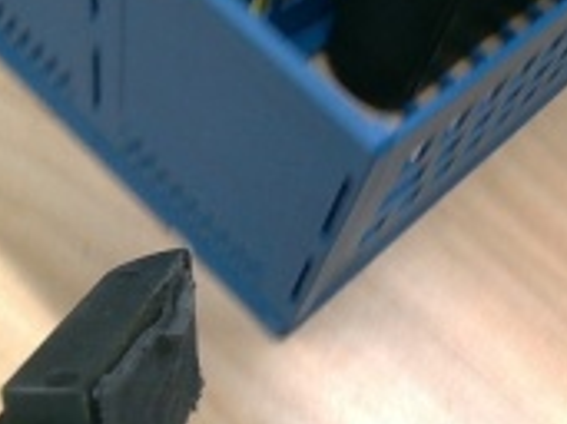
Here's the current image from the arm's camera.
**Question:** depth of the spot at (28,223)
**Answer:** 22.0 cm

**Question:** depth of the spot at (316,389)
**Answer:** 20.9 cm

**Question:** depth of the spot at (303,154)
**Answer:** 15.7 cm

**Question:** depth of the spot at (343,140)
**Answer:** 14.4 cm

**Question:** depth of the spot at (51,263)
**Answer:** 21.5 cm

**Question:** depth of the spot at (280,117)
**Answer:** 15.5 cm

